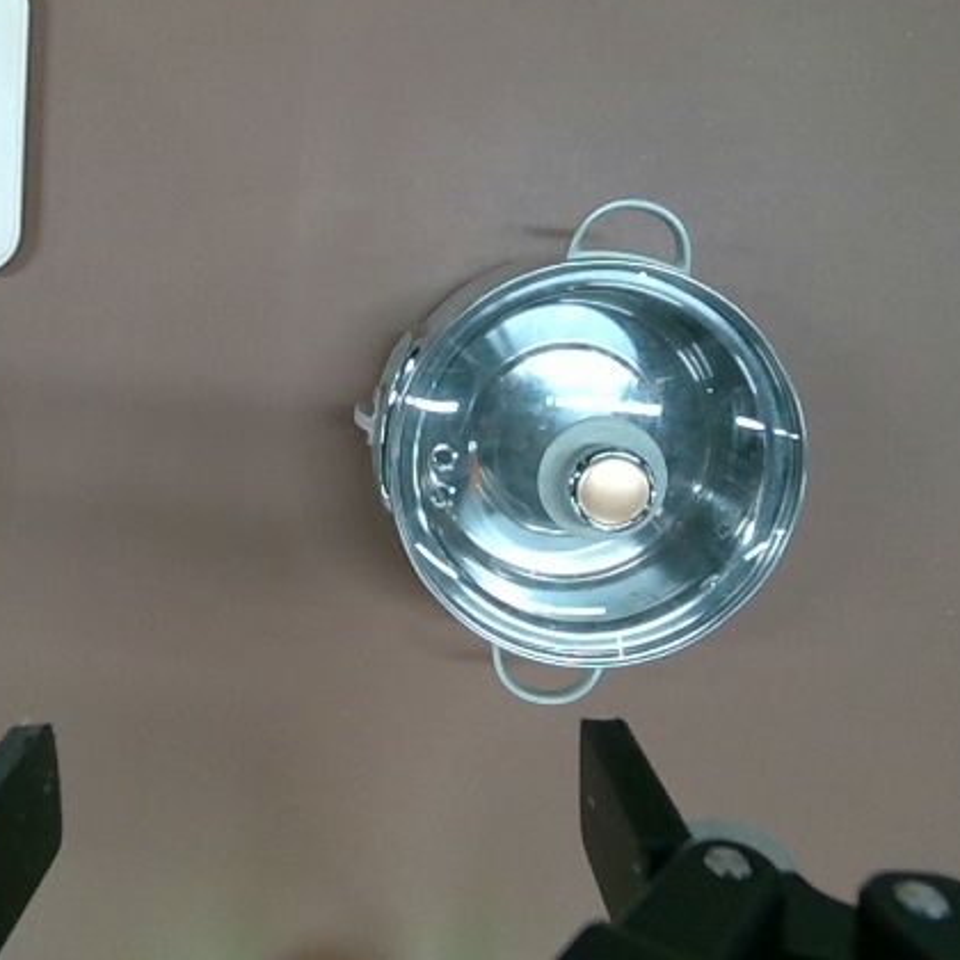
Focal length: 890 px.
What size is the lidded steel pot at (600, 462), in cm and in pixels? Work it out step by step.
True span ≈ 24.1 cm
Edge pixels: (414, 563), (771, 350)
Span in the image = √((771 - 414)² + (563 - 350)²) = 416 px
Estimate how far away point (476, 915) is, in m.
0.694
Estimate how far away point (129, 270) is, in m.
0.639
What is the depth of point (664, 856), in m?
0.111
